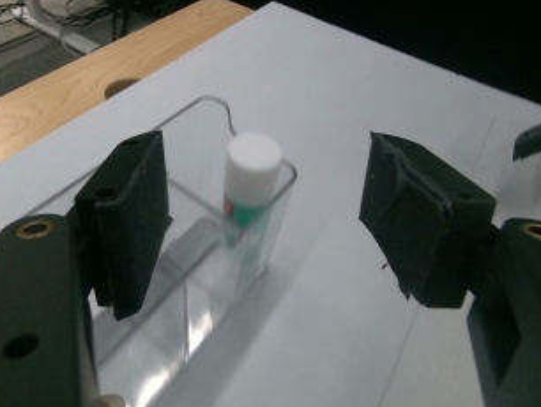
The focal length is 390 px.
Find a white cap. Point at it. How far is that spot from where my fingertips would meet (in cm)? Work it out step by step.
Where the fingertips would meet: at (257, 181), depth ≈ 10.8 cm
White cap: at (255, 153), depth ≈ 18.5 cm
Forward = object depth − fingertip depth = 18.5 − 10.8 = 7.7 cm
Right of the fingertips ≈ 0.2 cm
Down from the fingertips ≈ -1.7 cm
Total distance = √(forward² + right² + down²) = √(7.7² + 0.2² + (-1.7)²) = 7.9 cm
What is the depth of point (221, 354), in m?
0.210
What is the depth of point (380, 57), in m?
0.443
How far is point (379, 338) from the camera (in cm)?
22.5
